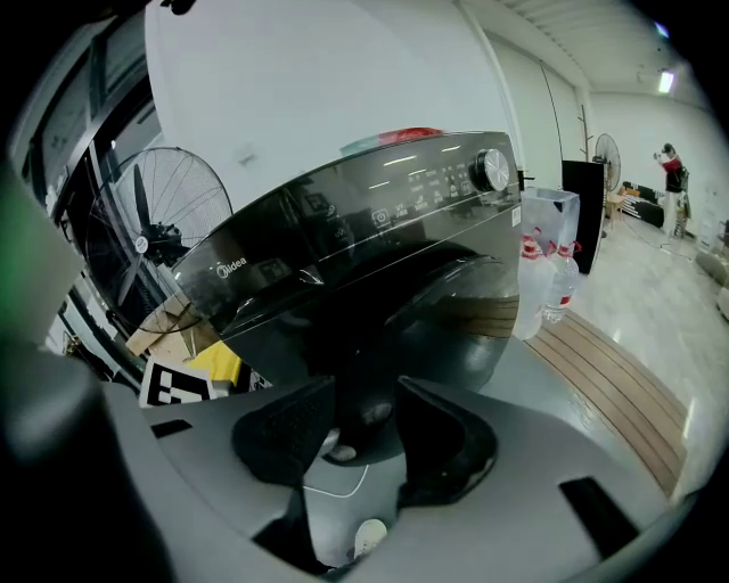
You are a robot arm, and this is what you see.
Query: Is it point (x=464, y=214) or point (x=269, y=216) that's closer to the camera?
Result: point (x=269, y=216)
Query: Give me the range from the camera to point (x=407, y=177). No need to be exact.
Result: about 173 mm
Query: Is distance camera to point (x=294, y=227) smaller than 420 mm? Return a boolean.
Result: true
Query: Looking at this photo, what's the depth of point (x=342, y=261)? No need to be exact.
Result: about 198 mm
Query: need distance point (x=441, y=174) to point (x=294, y=227)
No need to be exact.
Result: about 188 mm
Query: how far away is point (x=441, y=174) from the camera in this shot
No need to be exact.
Result: about 180 mm
Query: What is the distance between the camera and point (x=224, y=308)? No need to be exact.
Result: about 197 mm
